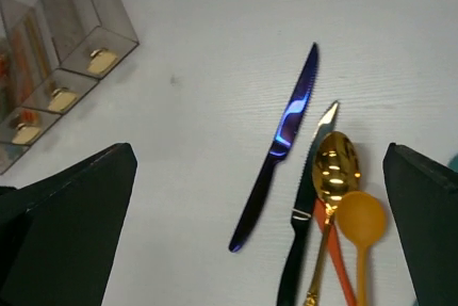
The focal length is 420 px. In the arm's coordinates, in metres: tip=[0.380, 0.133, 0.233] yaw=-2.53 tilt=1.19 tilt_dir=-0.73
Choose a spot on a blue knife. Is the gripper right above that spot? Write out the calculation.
Blue knife: pixel (281, 133)
Going straight down, the gripper lands at: (401, 184)
Gap right in the image ~ -0.106 m
Gap up in the image ~ 0.051 m
Image right, in the arm's axes = (cos(yaw), sin(yaw)) = (cos(-2.53), sin(-2.53)) = (-0.819, -0.574)
Image up, in the arm's axes = (-sin(yaw), cos(yaw)) = (0.574, -0.819)
Move = gap right * image right + gap up * image up = -0.106 * (-0.819, -0.574) + 0.051 * (0.574, -0.819) = (0.116, 0.019) m
Target = tip + move = (0.380, 0.133) + (0.116, 0.019) = (0.496, 0.152) m
Length of the move = sqrt(0.116**2 + 0.019**2) = 0.118 m
Lined up (within 0.02 m)? 0.118 >= 0.02, so no
